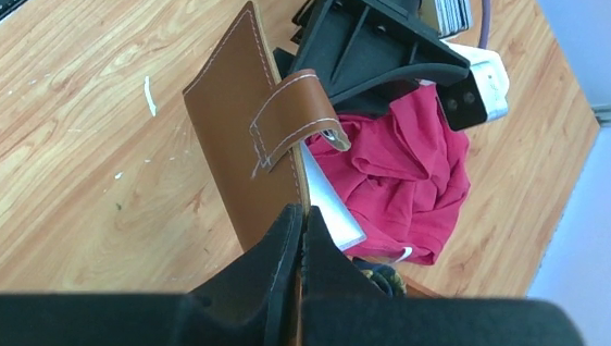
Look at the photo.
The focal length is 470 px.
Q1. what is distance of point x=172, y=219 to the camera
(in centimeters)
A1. About 41.5 cm.

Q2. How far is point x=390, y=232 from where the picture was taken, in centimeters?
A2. About 50.6 cm.

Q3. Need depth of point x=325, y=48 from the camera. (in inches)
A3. About 10.2 in.

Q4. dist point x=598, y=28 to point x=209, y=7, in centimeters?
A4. About 67.3 cm.

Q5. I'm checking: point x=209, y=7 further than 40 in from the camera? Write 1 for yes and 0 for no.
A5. 0

